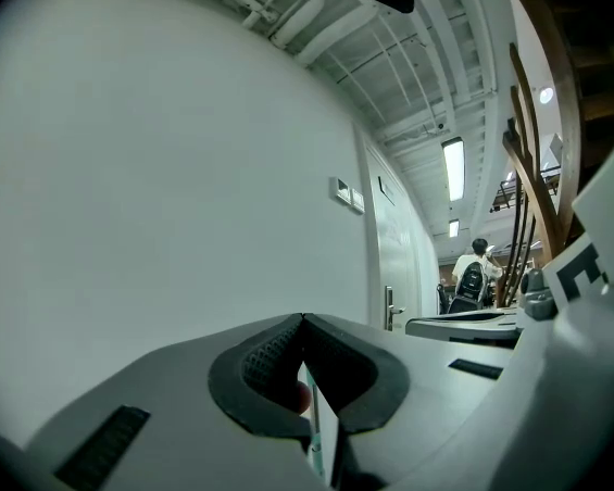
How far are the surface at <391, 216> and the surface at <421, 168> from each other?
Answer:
about 1.651m
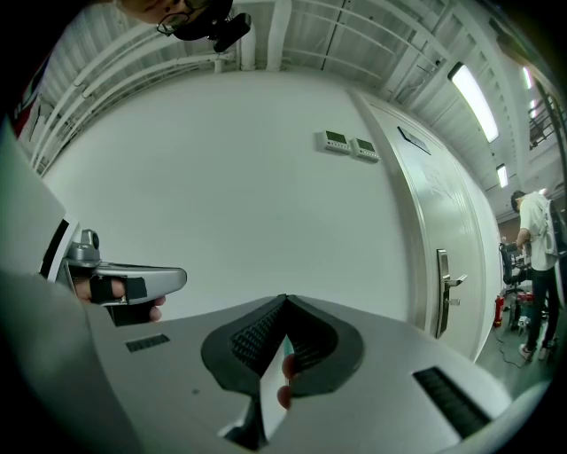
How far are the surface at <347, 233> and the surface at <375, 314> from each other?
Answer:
about 0.205m
